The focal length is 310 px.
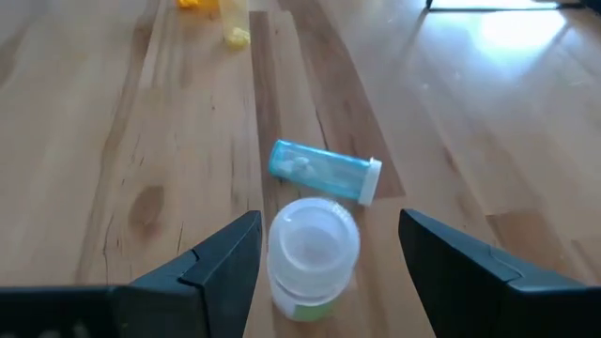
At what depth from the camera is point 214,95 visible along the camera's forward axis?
230 millimetres

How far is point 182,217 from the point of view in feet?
0.555

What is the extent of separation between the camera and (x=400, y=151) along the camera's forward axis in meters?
0.209

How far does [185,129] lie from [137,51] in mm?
106

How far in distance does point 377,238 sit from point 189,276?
127 millimetres

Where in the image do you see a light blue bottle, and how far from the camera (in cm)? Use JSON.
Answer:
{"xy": [323, 169], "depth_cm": 17.5}

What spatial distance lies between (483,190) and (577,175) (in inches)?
2.93

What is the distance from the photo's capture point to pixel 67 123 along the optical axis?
0.669 ft

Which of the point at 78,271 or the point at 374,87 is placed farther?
the point at 374,87

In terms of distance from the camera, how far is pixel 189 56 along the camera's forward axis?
0.256 meters

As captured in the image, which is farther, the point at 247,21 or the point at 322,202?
the point at 247,21

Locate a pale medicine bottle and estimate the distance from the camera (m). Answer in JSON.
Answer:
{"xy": [313, 253], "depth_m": 0.098}

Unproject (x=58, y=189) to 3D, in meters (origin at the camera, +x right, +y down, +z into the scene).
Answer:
(-0.144, 0.011, 0.174)

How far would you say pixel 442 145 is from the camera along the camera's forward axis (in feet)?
0.704

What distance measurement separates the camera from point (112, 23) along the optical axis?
27.8 cm

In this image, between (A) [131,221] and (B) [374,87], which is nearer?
(A) [131,221]

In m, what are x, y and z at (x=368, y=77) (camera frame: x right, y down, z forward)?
(0.052, -0.078, 0.255)

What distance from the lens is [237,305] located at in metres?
0.078

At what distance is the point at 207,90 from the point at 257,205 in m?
0.110
